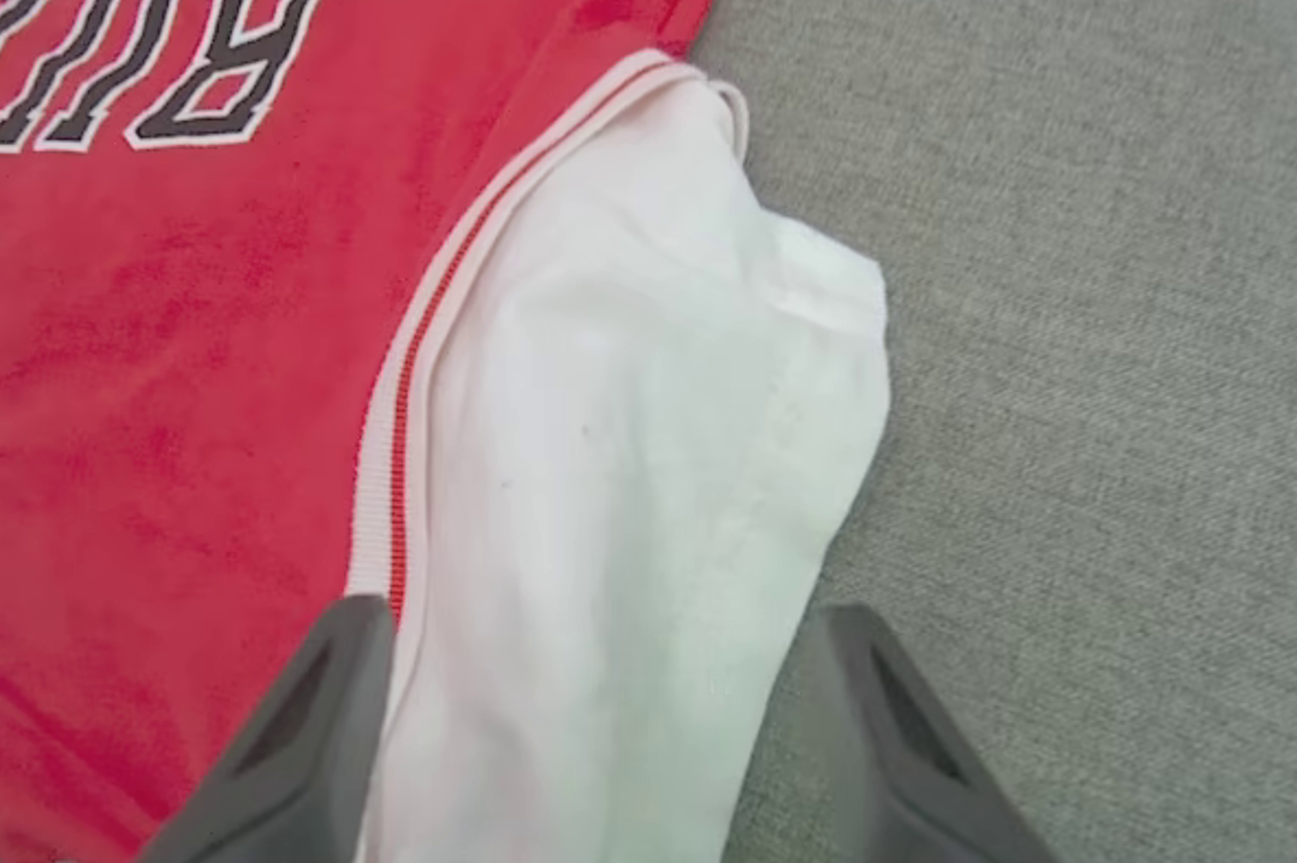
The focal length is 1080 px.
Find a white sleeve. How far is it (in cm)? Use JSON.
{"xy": [662, 380], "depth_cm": 15.4}
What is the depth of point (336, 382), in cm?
19.4
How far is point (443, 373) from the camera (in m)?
0.161
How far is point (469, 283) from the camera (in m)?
0.165
